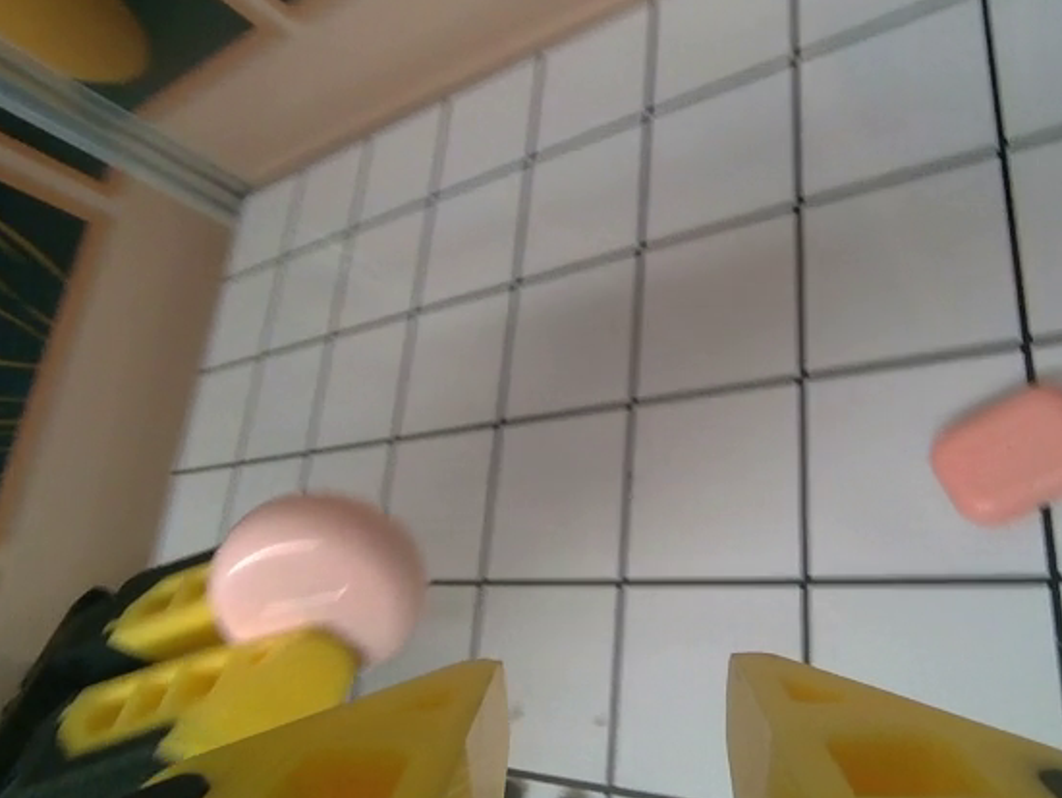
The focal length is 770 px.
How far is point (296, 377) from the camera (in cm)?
64.2
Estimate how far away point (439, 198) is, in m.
0.603
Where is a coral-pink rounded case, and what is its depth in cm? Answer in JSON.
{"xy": [1020, 451], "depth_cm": 29.6}
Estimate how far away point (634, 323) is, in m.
0.452
